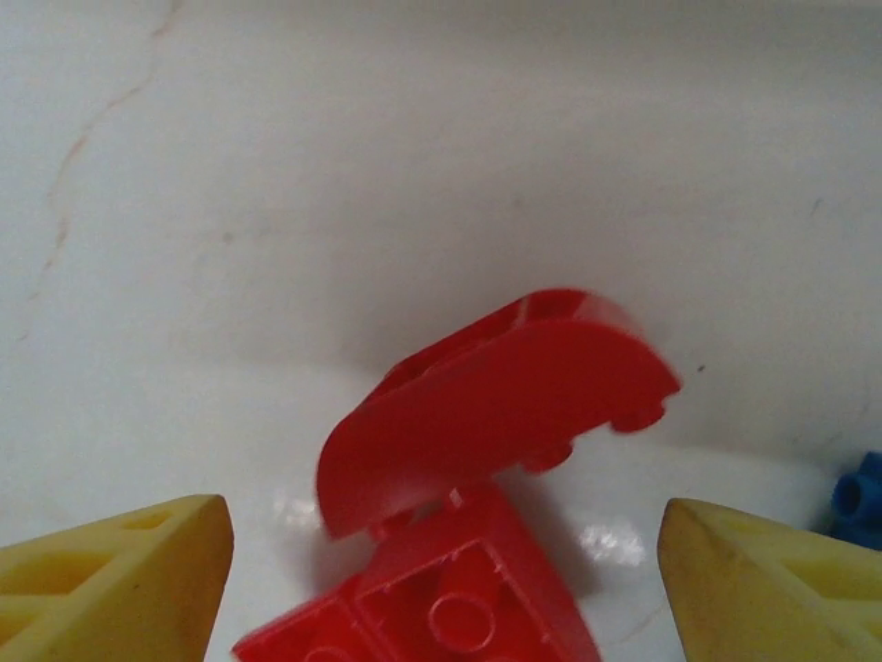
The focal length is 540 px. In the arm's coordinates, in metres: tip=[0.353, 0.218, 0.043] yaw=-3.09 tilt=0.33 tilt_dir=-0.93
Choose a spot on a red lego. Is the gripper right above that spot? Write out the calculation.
Red lego: at (458, 585)
Going straight down, the gripper lands at: (458, 490)
Offset right in the image ≈ 0.001 m
Offset up in the image ≈ -0.015 m
Image right, in the arm's axes = (cos(yaw), sin(yaw)) = (cos(-3.09), sin(-3.09)) = (-0.999, -0.052)
Image up, in the arm's axes = (-sin(yaw), cos(yaw)) = (0.052, -0.999)
Move = offset right * image right + offset up * image up = 0.001 * (-0.999, -0.052) + (-0.015) * (0.052, -0.999) = (-0.002, 0.015) m
Target = tip + move = (0.353, 0.218) + (-0.002, 0.015) = (0.351, 0.233) m
Distance to move = sqrt((-0.002)^2 + 0.015^2) = 0.015 m
Lined up (within 0.02 m)? 0.015 < 0.02, so yes
